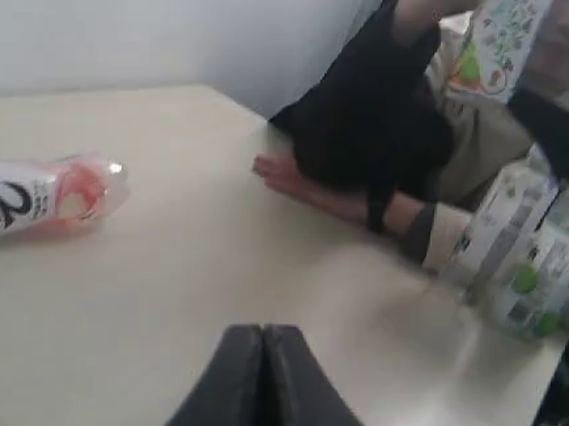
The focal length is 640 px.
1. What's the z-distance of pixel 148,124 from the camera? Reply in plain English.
About 89.0 cm from the camera.
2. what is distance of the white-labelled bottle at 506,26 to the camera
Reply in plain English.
The camera is 50.4 cm from the white-labelled bottle at 506,26.
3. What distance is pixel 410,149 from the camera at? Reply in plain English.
The depth is 92.0 cm.
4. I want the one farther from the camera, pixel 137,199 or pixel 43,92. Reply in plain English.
Pixel 43,92 is the more distant one.
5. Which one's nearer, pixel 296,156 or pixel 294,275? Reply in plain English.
Pixel 294,275 is in front.
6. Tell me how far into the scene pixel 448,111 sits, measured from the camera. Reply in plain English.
It's about 98.7 cm away.
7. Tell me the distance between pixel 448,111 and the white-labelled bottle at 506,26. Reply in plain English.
Roughly 49.0 cm in a straight line.
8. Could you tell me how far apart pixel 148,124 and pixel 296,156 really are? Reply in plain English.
Best guess: 21.1 cm.
